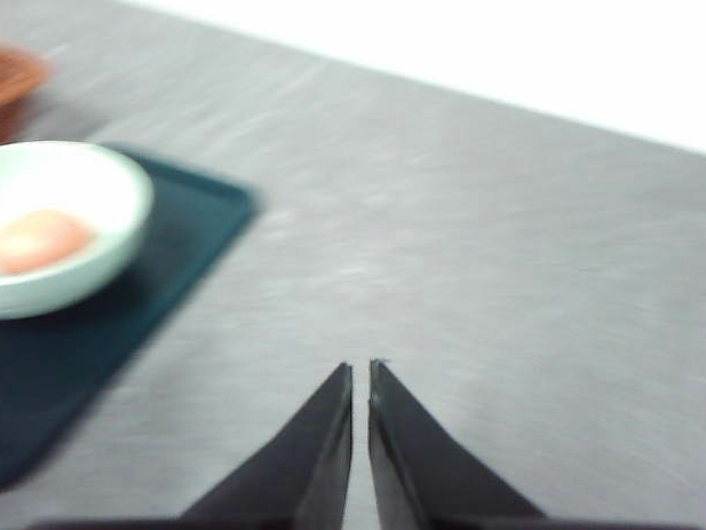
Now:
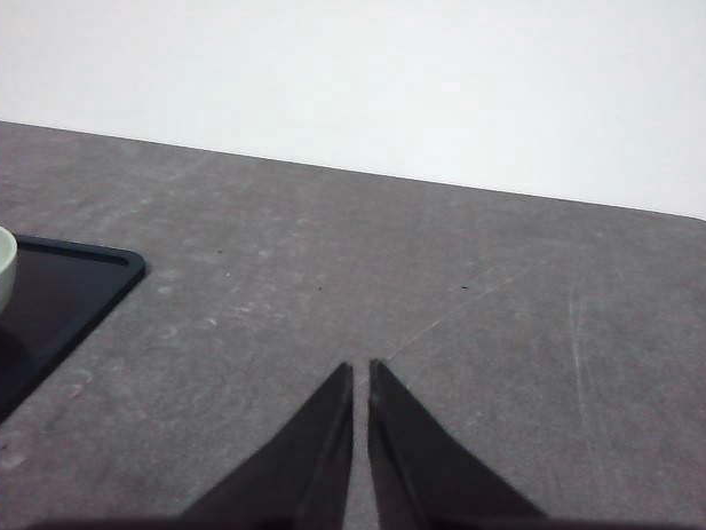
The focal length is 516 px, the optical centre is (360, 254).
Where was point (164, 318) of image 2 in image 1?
[273, 271]
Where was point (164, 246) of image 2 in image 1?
[276, 180]
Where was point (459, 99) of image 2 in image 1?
[623, 24]
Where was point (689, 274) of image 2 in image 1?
out of view
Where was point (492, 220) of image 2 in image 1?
[631, 179]
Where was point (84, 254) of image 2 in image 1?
[201, 184]
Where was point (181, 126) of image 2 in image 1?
[300, 23]
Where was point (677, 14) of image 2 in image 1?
out of view
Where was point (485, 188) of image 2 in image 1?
[630, 132]
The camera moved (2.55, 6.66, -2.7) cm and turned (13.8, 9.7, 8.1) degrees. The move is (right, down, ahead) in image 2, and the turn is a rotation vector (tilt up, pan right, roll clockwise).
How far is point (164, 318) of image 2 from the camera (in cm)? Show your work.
Match in image 1: (273, 271)
Lens distortion: small
With the camera's turn undone = (273, 271) rotated by (-13.8, -9.7, -8.1) degrees = (187, 423)
Disparity in y = 423 − 318 = 105 px
Pixels from centre = 423 − 254 = 169 px
Depth = (focal length × move down − pixels from centre × move ahead) / disparity = (516 × 6.66 − 169 × (-2.7)) / 105 = (3436.56 − (-456.3)) / 105 = 3892.86 / 105 = 37.1 cm
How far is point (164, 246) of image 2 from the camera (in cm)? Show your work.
Match in image 1: (276, 180)
Lens distortion: small
With the camera's turn undone = (276, 180) rotated by (-13.8, -9.7, -8.1) degrees = (182, 324)
Disparity in y = 324 − 246 = 78 px
Pixels from centre = 324 − 254 = 70 px
Depth = (focal length × move down − pixels from centre × move ahead) / disparity = (516 × 6.66 − 70 × (-2.7)) / 78 = (3436.56 − (-189)) / 78 = 3625.56 / 78 = 46.5 cm
